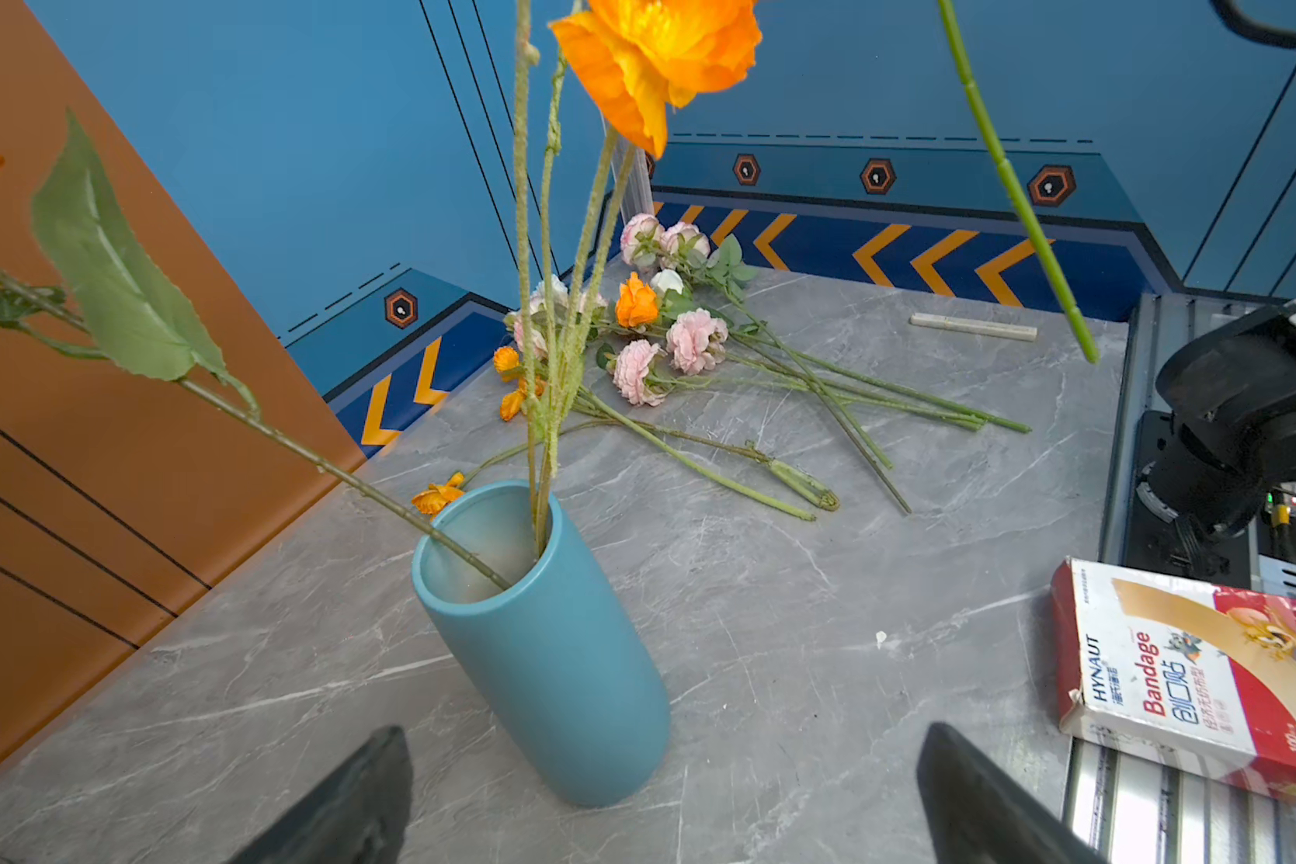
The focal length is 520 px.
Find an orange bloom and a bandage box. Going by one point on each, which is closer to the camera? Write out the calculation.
Orange bloom: at (651, 53), depth: about 14.1 cm
Bandage box: at (1215, 681), depth: about 30.2 cm
Compare the depths: 14.1 < 30.2
Answer: orange bloom
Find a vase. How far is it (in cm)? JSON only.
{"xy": [542, 642], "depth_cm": 23.1}
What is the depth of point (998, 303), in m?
0.65
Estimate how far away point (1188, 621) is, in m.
0.33
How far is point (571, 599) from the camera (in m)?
0.24
